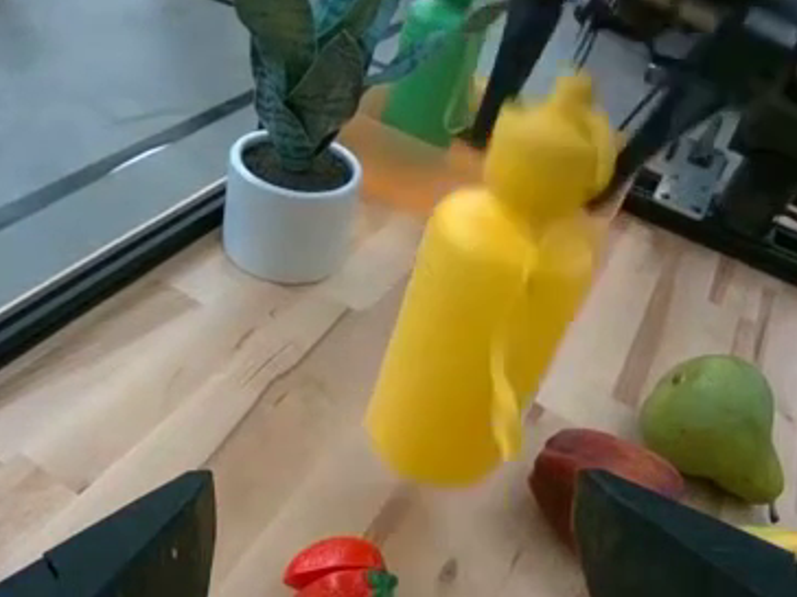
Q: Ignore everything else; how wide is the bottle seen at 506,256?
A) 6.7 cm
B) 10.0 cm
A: A)
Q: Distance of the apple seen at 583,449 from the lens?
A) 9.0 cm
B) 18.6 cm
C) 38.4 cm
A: C)
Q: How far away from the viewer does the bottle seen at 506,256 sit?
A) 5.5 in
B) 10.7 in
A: B)
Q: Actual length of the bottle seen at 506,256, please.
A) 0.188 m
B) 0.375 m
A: A)
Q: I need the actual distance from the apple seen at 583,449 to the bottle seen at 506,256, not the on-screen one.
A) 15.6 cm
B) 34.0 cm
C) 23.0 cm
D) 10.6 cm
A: A)
